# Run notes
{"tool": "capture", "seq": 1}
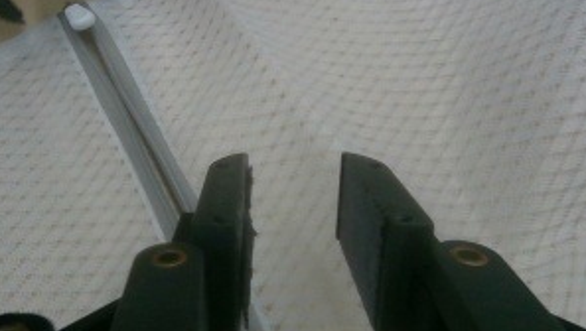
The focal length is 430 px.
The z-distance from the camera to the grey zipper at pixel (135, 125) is 17.8 cm.
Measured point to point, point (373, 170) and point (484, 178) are 9.7 cm apart.
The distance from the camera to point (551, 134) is 17.4 cm.
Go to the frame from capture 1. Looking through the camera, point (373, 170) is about 9.5 cm away.
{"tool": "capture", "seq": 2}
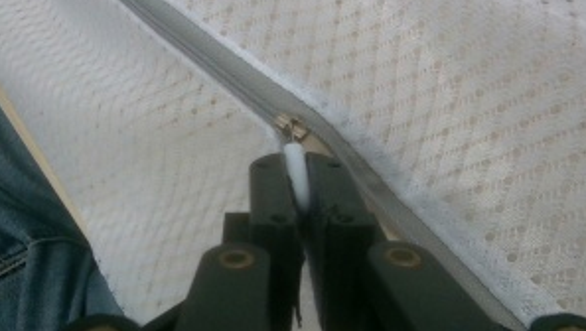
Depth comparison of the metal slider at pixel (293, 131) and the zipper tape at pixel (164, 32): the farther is the zipper tape.
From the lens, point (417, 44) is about 15.1 cm away.
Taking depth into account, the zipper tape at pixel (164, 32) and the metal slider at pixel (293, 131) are 7.4 cm apart.
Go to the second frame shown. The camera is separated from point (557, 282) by 12.8 cm.
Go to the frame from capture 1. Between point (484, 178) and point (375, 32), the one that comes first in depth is point (484, 178).
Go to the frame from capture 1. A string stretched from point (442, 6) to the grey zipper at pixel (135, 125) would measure 15.1 cm.
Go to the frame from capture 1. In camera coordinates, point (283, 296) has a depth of 15.4 cm.
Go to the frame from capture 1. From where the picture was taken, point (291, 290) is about 15.5 cm away.
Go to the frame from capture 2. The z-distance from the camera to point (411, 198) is 13.2 cm.
